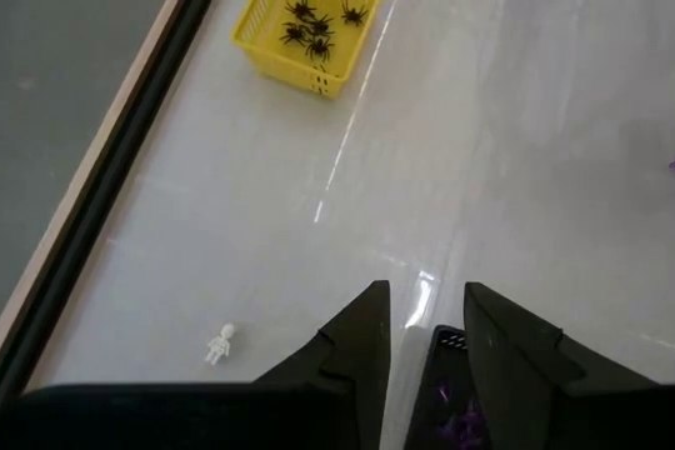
gripper approach offset of the yellow basket at 281,61: 12.2 in.
the little white skeleton at 220,345 fingertip range: 11.9 in.
the yellow basket at 281,61 vert. offset from the gripper axis, wrist cam: 2.9 in up.
sideways move to the yellow basket at 281,61: 4.5 in left.
